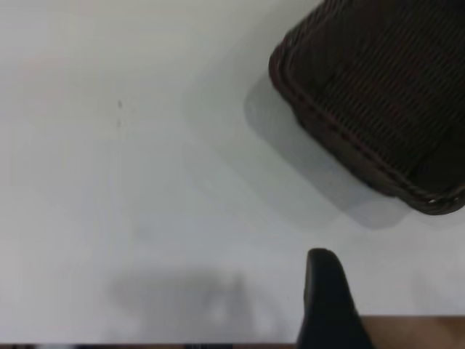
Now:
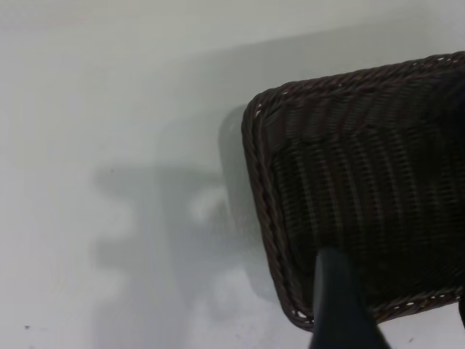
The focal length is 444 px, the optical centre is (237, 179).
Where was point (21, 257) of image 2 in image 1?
[130, 44]
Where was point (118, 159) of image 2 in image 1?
out of view
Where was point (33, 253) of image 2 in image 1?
[140, 43]
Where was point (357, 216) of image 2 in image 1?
[444, 72]
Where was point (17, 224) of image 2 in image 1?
[133, 16]
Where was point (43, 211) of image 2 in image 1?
[157, 12]
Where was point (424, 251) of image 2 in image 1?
out of view
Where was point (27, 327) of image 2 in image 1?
[120, 101]
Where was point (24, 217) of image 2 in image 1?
[140, 13]
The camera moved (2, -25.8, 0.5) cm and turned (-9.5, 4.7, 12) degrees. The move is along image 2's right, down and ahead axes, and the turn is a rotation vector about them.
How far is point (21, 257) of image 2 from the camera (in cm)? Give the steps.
Same point in image 1: (130, 44)
Lens distortion: small
With the camera's turn undone = (130, 44) rotated by (9.5, -4.7, -12) degrees = (46, -14)
Shift in y = -14 - 257 = -271 px
Pixels from centre = -14 - 179 = -193 px
Depth = (focal length * move down - pixels from centre * move ahead) / shift = (444 * (-25.8) - (-193) * 0.5) / (-271) = (-11455.2 - (-96.5)) / (-271) = -11358.7 / (-271) = 41.9 cm
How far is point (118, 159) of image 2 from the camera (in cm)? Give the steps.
Same point in image 1: out of view, so can't triangulate
Depth ≈ 44.0 cm
